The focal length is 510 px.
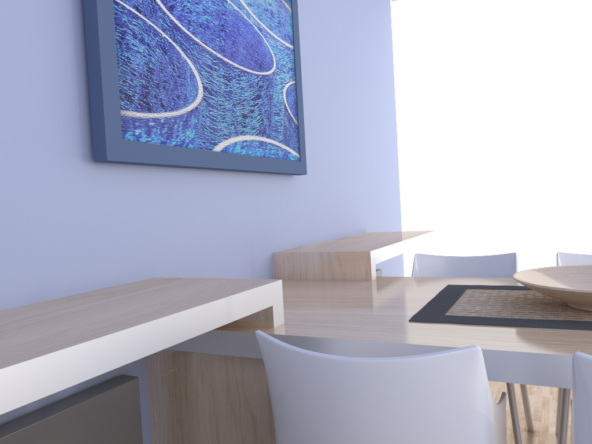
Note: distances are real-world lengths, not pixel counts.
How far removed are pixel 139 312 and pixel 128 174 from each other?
24.3 inches

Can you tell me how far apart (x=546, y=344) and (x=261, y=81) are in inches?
59.6

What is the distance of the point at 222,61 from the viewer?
1893 mm

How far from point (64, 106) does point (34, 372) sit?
83 centimetres

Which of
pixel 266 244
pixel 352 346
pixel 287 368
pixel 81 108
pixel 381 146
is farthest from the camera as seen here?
pixel 381 146

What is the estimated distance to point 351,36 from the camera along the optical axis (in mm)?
3339

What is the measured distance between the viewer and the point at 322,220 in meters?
2.83

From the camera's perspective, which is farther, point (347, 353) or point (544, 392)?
point (544, 392)

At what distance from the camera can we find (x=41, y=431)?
1.17 metres

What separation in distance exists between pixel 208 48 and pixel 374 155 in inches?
81.1

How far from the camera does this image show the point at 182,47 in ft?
5.56

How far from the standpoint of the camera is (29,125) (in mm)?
1261

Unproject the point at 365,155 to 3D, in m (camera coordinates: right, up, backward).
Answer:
(0.48, 0.46, -3.51)

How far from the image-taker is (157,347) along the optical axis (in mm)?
977

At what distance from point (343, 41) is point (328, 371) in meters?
2.70

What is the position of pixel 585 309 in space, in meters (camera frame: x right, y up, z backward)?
(0.77, -0.23, -1.36)

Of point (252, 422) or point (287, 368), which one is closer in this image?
point (287, 368)

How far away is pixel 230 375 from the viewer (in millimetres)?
1450

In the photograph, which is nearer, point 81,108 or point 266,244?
point 81,108

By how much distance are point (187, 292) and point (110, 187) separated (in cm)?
43

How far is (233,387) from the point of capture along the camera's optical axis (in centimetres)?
145

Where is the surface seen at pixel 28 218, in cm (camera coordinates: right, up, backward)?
(-65, 1, -125)

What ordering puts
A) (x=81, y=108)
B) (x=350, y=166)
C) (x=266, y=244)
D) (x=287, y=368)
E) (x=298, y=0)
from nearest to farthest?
(x=287, y=368), (x=81, y=108), (x=266, y=244), (x=298, y=0), (x=350, y=166)
